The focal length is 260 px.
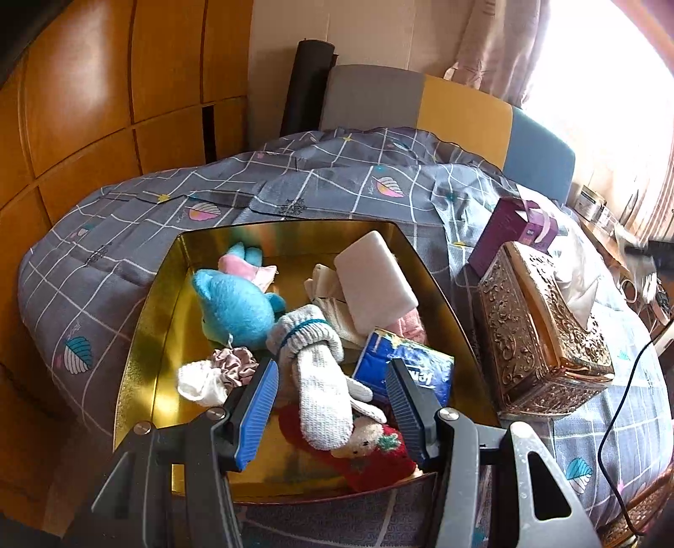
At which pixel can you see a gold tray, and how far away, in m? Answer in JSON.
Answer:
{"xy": [143, 337], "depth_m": 0.186}

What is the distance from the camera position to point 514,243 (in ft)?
0.753

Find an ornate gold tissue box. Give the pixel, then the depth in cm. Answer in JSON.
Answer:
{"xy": [544, 337], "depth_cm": 15.0}

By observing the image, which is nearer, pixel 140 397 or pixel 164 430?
pixel 164 430

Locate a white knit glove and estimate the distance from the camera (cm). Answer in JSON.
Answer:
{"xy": [316, 380], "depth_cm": 15.0}

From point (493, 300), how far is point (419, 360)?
0.128 metres

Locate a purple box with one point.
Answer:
(513, 236)

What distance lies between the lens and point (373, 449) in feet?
0.450

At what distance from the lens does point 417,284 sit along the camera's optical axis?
269mm

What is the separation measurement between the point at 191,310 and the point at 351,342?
0.182 m

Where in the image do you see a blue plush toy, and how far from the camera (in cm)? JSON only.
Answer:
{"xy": [235, 308], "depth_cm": 19.1}

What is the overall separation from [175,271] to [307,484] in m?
0.260

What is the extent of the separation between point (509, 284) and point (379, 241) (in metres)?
0.142

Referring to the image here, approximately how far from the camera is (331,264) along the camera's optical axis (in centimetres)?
32.4

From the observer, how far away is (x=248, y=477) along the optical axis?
0.504ft

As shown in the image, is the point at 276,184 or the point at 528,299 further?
the point at 276,184

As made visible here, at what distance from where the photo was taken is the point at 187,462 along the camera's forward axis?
5.1cm

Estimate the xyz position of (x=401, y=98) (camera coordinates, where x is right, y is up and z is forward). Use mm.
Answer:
(270, 751, 754)

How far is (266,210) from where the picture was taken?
415 millimetres

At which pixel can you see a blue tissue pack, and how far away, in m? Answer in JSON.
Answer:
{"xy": [421, 371], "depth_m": 0.177}

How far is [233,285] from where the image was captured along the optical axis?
7.82 inches

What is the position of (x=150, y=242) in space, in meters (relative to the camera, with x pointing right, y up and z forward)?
(-0.293, 0.084, 0.340)

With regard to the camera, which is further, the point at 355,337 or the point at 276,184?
the point at 276,184
